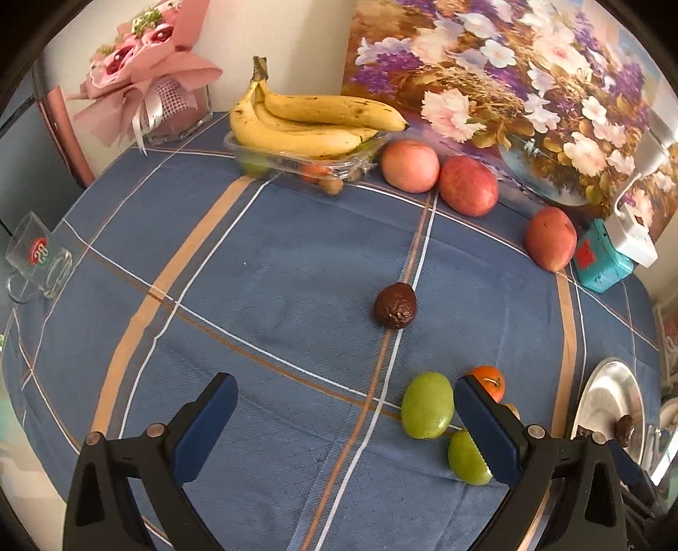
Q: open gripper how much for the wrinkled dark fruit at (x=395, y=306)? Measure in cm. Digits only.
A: 3.4
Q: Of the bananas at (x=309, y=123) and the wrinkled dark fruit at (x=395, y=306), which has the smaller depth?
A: wrinkled dark fruit
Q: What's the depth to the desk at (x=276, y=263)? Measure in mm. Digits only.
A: 231
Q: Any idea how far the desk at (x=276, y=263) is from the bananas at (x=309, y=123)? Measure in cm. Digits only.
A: 17.6
